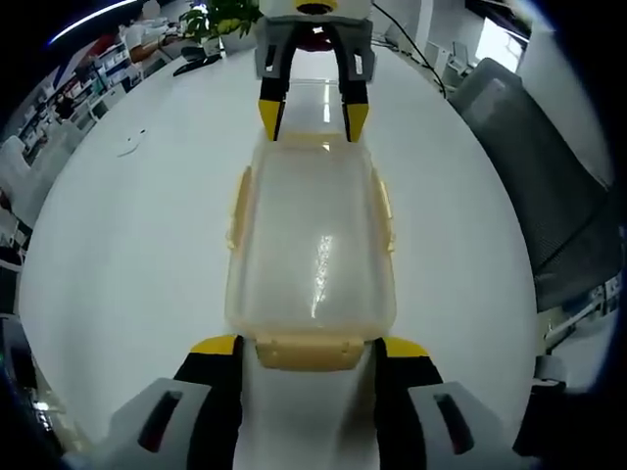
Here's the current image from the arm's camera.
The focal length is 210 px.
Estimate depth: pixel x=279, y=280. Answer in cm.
13.9 centimetres

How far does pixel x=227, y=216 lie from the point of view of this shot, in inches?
6.3 inches

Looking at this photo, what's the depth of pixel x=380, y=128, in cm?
21.4 centimetres

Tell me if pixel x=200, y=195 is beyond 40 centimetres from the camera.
nope

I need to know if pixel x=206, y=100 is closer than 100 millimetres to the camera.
nope

